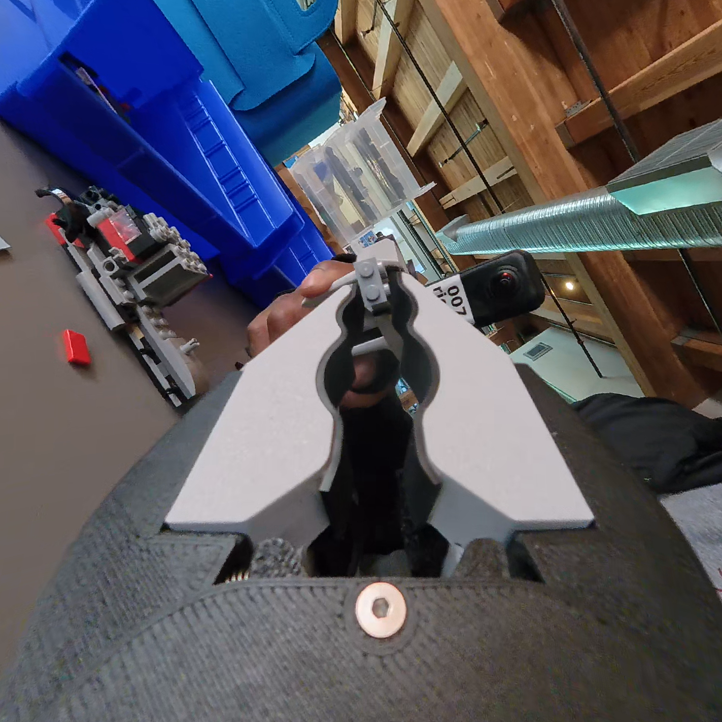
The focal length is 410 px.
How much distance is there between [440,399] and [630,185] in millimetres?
2604

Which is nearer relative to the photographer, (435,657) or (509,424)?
(435,657)

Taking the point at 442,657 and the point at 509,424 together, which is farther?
the point at 509,424

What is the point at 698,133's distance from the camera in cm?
187.6

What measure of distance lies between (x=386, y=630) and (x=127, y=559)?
0.039 metres

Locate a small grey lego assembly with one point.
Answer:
[373,277]

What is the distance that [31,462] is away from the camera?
138mm

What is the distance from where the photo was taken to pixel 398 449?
40.9 cm

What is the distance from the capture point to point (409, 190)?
1.808 metres

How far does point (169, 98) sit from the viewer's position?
0.485 m

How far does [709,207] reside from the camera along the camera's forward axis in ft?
5.984

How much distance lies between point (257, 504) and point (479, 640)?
0.124 ft

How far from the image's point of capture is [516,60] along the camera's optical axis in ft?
10.942

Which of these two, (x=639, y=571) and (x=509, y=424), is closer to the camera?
(x=639, y=571)

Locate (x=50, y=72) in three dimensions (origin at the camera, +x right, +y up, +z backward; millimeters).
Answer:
(-164, 154, -215)

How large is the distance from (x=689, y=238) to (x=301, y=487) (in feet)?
9.032

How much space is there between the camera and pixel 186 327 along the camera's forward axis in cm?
29.1

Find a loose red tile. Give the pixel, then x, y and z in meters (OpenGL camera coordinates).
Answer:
(76,345), at (-0.120, 0.008, -0.179)

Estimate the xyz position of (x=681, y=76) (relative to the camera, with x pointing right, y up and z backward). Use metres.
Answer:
(1.871, 1.662, -2.179)
